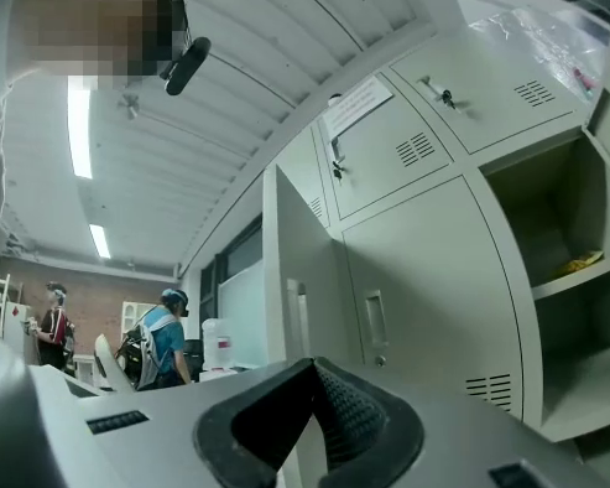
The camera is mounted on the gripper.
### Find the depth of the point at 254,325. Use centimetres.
209.5 centimetres

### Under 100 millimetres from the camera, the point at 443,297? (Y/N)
N

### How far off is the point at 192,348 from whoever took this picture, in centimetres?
195.5 centimetres

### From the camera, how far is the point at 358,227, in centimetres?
39.5 centimetres

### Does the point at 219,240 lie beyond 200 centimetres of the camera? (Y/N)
Y

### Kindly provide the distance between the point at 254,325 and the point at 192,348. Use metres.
0.898 metres

